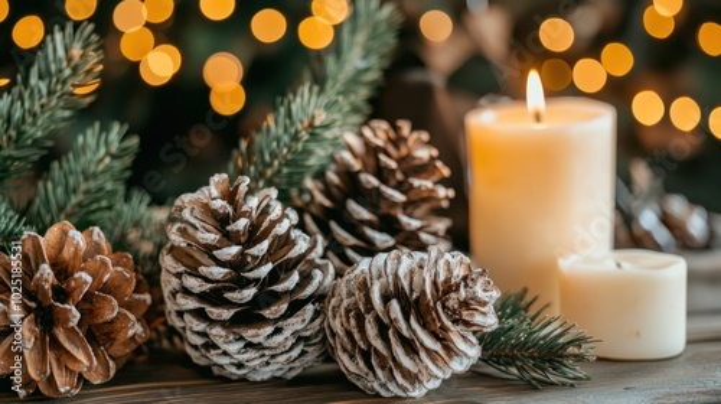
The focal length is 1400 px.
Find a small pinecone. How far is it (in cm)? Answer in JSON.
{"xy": [244, 282], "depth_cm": 59.4}
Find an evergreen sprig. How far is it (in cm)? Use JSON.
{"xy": [535, 345], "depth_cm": 60.3}
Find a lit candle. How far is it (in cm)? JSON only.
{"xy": [541, 185], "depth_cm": 67.2}
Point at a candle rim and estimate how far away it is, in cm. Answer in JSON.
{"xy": [545, 124], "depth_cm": 68.3}
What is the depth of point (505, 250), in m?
0.68
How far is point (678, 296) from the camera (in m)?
0.63
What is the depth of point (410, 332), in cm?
57.1
